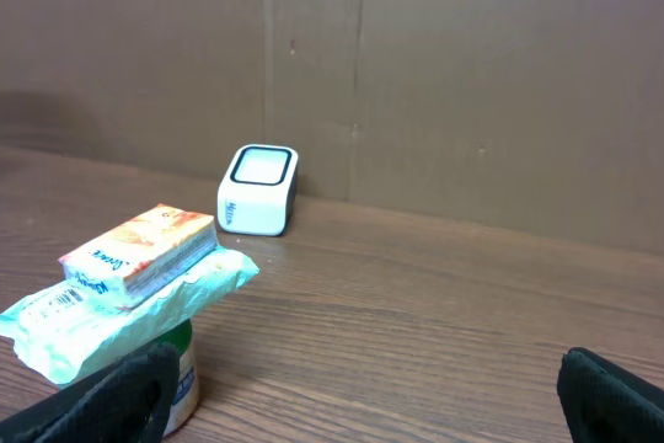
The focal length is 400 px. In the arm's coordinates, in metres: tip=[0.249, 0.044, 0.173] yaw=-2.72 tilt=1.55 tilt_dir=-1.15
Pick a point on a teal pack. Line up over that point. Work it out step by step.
Teal pack: pixel (71, 334)
Going straight down, the gripper lands: below the picture
Offset right in the picture ≈ -0.148 m
Offset up in the picture ≈ 0.087 m
Picture right, in the arm's axes = (cos(yaw), sin(yaw)) = (cos(-2.72), sin(-2.72)) = (-0.912, -0.409)
Picture up, in the arm's axes = (-sin(yaw), cos(yaw)) = (0.409, -0.912)
Move = offset right × picture right + offset up × picture up = -0.148 × (-0.912, -0.409) + 0.087 × (0.409, -0.912) = (0.171, -0.019) m
Goal = tip + move = (0.249, 0.044) + (0.171, -0.019) = (0.420, 0.025) m
Distance to move = √(0.171² + (-0.019)²) = 0.172 m
Lined up before the move (within 0.02 m)? 0.172 ≥ 0.02, so no
